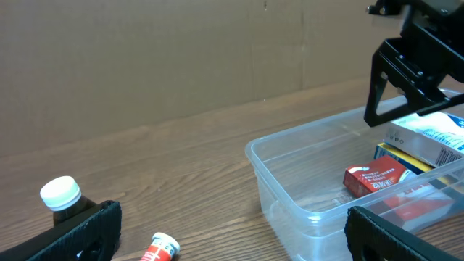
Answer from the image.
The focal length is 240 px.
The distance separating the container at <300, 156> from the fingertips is twenty-four centimetres.
